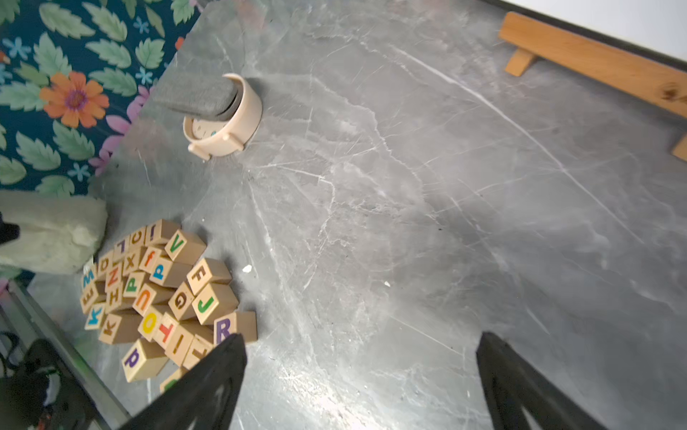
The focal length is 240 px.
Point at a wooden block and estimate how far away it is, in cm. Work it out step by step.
Pixel: (144, 360)
Opposite edges: (128, 351), (157, 374)
Size in the image = √((157 − 128)² + (374 − 351)²) = 37 px
Actual size ≈ 4.1 cm
Depth = focal length × actual size / size in the image = 240 × 4.1 / 37 = 26.6 cm
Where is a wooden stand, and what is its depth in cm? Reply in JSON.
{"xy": [561, 49], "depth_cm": 20.4}
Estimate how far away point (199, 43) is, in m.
0.566
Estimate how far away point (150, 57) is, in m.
0.581
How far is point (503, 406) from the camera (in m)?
0.080
